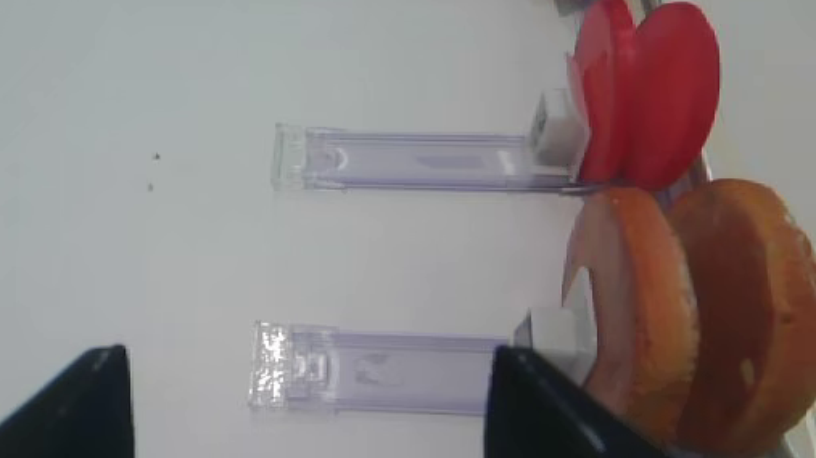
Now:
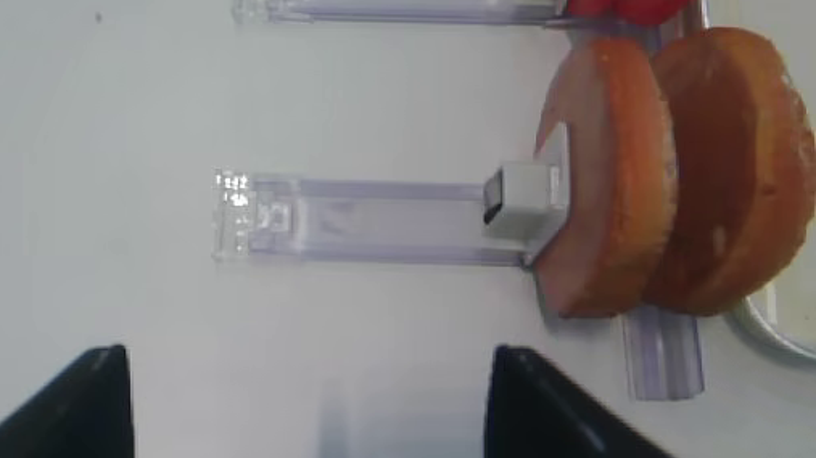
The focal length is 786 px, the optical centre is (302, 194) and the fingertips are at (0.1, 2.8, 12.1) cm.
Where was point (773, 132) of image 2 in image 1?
[783, 264]
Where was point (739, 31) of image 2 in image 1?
[741, 181]
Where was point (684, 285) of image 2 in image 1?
[721, 421]
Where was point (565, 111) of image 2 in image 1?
[585, 257]
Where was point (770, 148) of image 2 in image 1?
[782, 279]
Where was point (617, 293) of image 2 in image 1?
[653, 428]
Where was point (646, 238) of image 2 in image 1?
[673, 366]
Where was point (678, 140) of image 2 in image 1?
[697, 284]
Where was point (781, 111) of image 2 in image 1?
[788, 245]
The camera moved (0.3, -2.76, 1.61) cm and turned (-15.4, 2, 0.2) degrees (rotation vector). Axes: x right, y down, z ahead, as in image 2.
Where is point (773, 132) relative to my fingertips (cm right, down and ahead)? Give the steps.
Same point in image 1: (783, 264)
Lens distortion: small
Without the rotation = (783, 264) rotated by (15.4, -2, -0.2) degrees = (752, 50)
Disparity in y = 50 - 132 = -82 px
Pixels from centre = 50 - 194 = -144 px
Depth = (focal length * move down - pixels from centre * move ahead) / disparity = (786 * (-2.76) - (-144) * 1.61) / (-82) = (-2169.36 - (-231.84)) / (-82) = -1937.52 / (-82) = 23.6 cm
Right of the camera: about 13.9 cm
Down from the camera: about -1.8 cm
From the fingertips = (right, down, depth) - fingertips = (13.9, -1.8, 23.6) - (0.1, 2.8, 12.1) = (13.8, -4.6, 11.5) cm
Between the fingers? no
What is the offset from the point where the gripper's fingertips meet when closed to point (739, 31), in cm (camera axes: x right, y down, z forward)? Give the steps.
Same point in image 1: (741, 181)
Lens distortion: small
Without the rotation = (741, 181) rotated by (15.4, -2, -0.2) degrees = (722, -36)
Disparity in y = -36 - 31 = -67 px
Pixels from centre = -36 - 194 = -230 px
Depth = (focal length * move down - pixels from centre * move ahead) / disparity = (786 * (-2.76) - (-230) * 1.61) / (-67) = (-2169.36 - (-370.3)) / (-67) = -1799.06 / (-67) = 26.9 cm
Right of the camera: about 14.8 cm
Down from the camera: about -5.5 cm
From the fingertips = (right, down, depth) - fingertips = (14.8, -5.5, 26.9) - (0.1, 2.8, 12.1) = (14.7, -8.3, 14.8) cm
Between the fingers? no
